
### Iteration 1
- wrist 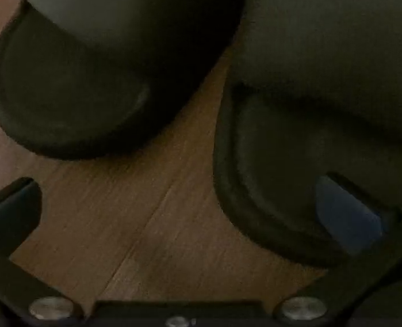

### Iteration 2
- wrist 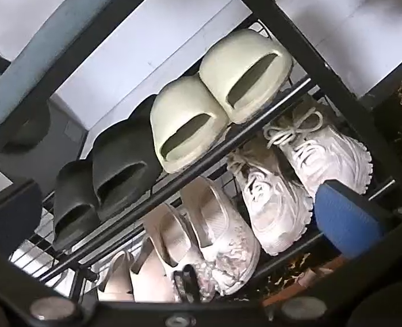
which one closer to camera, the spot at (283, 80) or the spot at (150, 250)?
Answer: The spot at (283, 80)
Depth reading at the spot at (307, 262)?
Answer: 0.626 m
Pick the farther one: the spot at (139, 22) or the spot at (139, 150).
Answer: The spot at (139, 22)
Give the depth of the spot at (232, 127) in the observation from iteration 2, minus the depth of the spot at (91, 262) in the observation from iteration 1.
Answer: 0.311 m
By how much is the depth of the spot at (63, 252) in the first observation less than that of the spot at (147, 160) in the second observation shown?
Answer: 0.372 m
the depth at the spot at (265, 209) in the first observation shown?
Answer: 0.161 m
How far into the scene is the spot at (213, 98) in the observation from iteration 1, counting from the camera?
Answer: 0.199 m
